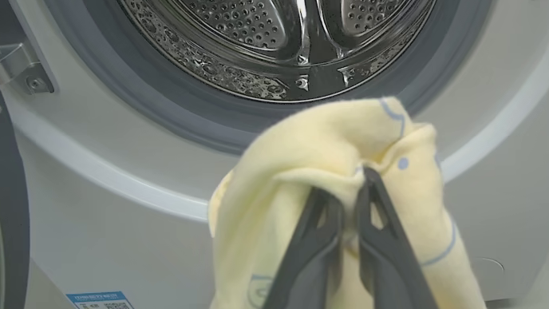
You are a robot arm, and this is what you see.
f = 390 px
What depth does the camera see pixel 96,199 at? Reply in plain English. -> It's about 0.391 m away.
Give the depth of pixel 95,251 relative to the camera. Reply in plain English. -> I'd estimate 0.438 m.
Not the pixel distance, the real one: how far is pixel 95,251 from pixel 101,106? Reply in plain English. -> roughly 0.167 m
